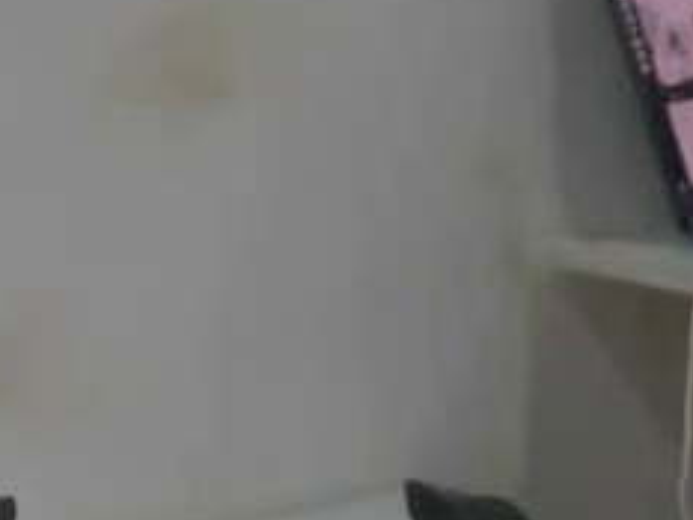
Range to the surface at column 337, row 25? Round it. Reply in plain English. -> The z-distance from the camera to the surface at column 337, row 25 is 69 centimetres.
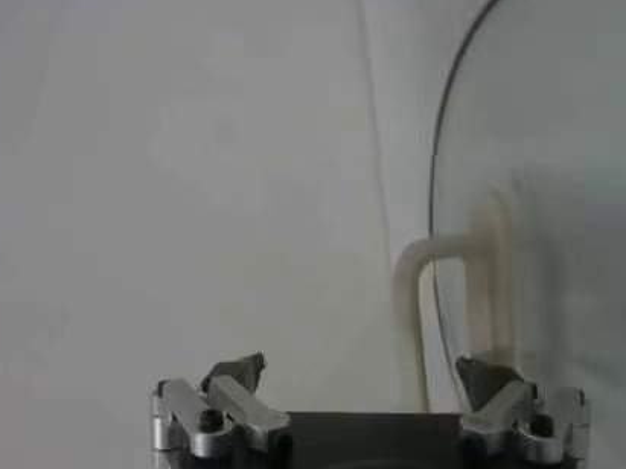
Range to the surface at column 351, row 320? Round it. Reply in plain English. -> The z-distance from the camera to the surface at column 351, row 320 is 50 centimetres.
